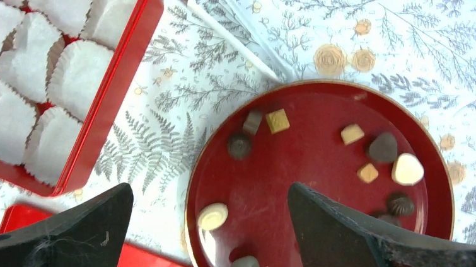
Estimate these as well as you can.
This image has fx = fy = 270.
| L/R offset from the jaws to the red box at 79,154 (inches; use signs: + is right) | -5.1 |
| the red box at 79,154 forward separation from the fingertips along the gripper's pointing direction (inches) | 3.6 |
